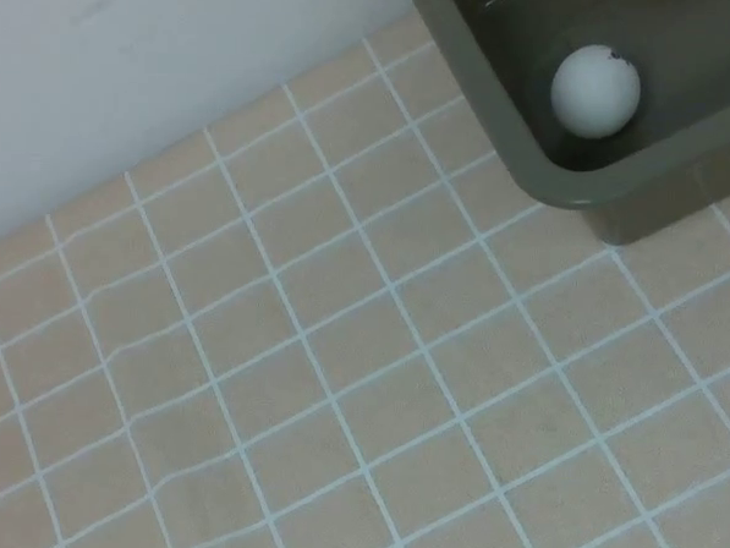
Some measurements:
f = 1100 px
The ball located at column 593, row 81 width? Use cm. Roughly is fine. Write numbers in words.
four centimetres
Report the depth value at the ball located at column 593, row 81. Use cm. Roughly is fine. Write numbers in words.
forty-nine centimetres
